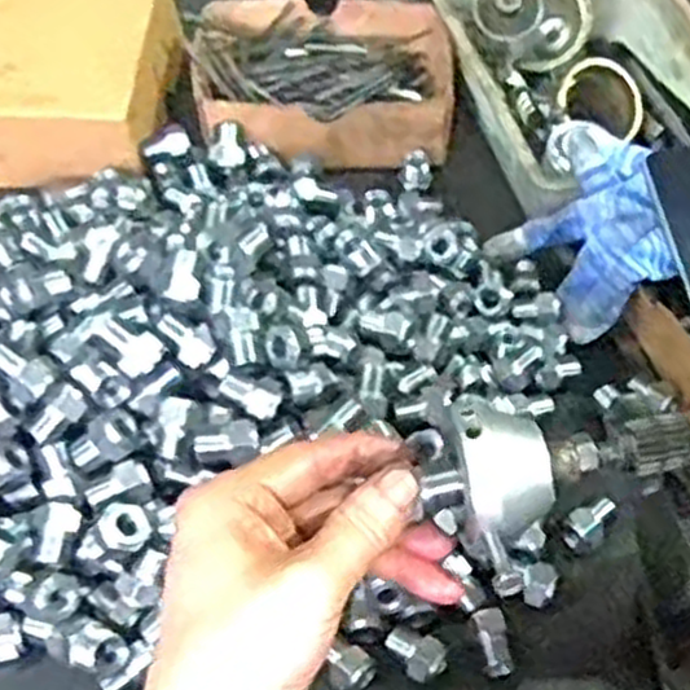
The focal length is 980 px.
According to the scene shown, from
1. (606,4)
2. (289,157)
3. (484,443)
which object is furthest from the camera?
(606,4)

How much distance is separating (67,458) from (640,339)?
1.084ft

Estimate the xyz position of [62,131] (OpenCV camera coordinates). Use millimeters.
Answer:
(-172, -129, 670)

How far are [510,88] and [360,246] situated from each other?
0.238 metres

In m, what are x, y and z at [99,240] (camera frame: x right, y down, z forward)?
(-0.118, -0.049, 0.515)

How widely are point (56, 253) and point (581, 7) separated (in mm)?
421

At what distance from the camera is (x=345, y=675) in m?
0.445

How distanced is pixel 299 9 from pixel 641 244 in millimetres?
319

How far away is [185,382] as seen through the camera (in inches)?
19.55

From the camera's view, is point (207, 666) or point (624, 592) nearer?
point (207, 666)

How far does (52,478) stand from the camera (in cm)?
48.5

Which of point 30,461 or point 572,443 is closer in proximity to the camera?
point 572,443

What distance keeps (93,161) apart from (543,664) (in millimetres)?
433

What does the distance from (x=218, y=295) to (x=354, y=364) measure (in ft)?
0.251

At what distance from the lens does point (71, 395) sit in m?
0.479

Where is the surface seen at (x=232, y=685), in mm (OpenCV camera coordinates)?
(-33, 99, 281)

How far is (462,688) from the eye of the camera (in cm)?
44.3

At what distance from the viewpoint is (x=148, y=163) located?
680mm

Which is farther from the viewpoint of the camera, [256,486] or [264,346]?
[264,346]

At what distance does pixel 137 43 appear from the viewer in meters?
0.712

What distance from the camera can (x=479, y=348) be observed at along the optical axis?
1.863ft

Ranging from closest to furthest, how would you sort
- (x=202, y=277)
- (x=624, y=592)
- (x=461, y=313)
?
(x=624, y=592) < (x=202, y=277) < (x=461, y=313)

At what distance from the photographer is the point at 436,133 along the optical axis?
0.691 m
